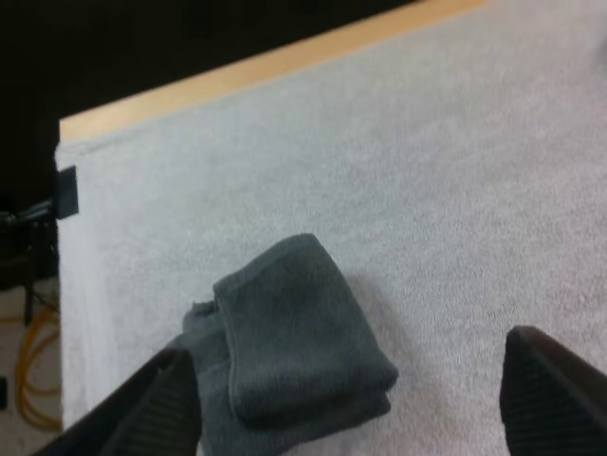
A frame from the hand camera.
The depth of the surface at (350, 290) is 52.4 centimeters.
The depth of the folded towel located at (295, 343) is 47.3 centimeters.
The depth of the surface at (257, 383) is 44.7 centimeters.
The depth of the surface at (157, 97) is 71.3 centimeters.
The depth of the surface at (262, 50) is 74.9 centimeters.
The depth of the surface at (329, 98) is 65.3 centimeters.
